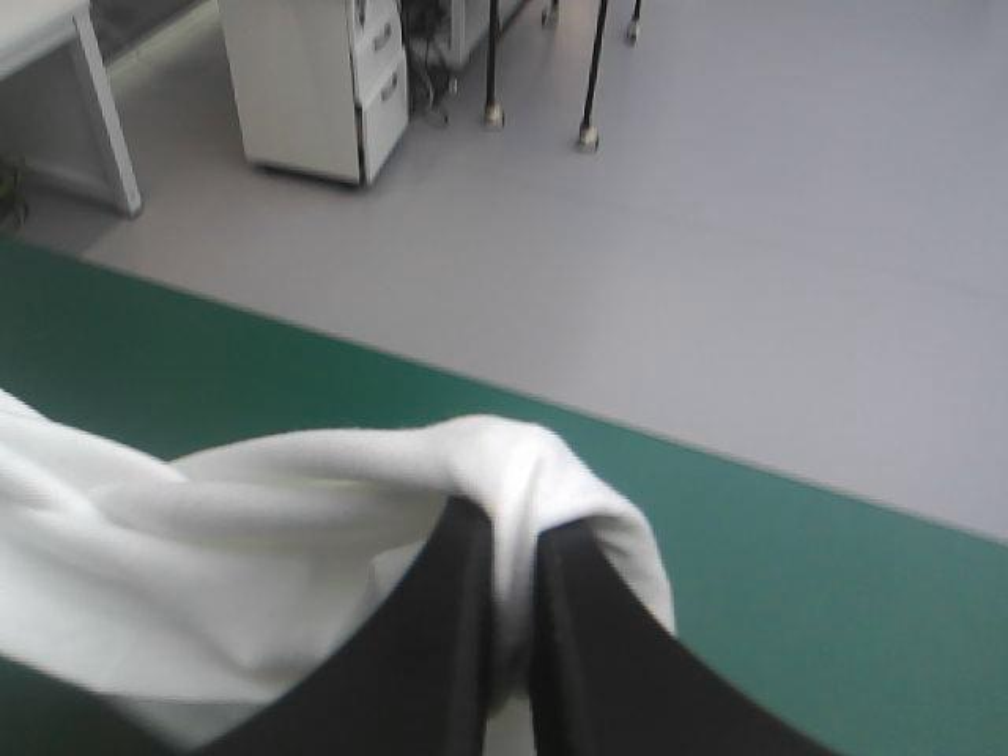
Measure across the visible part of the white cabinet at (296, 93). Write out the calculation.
Physical span ≈ 55.0 cm
Opposite edges: (233, 93), (408, 93)
Span in pixels = 408 − 233 = 175 px
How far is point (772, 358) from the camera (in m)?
1.946
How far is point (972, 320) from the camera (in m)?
2.075
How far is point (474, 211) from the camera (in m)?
2.365
